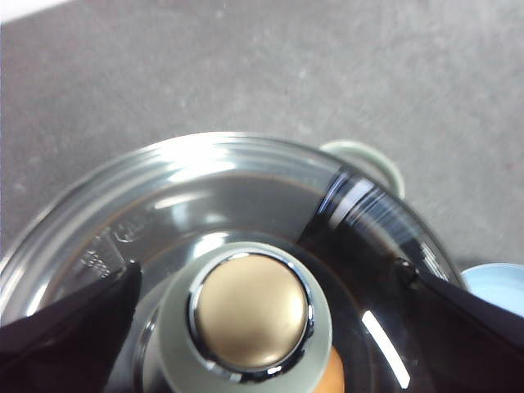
**Question:** I need to know whether the lid near 264,233 is less than 8 centimetres from the hand's fingertips. Write 1 for yes and 0 for no.
**Answer:** 0

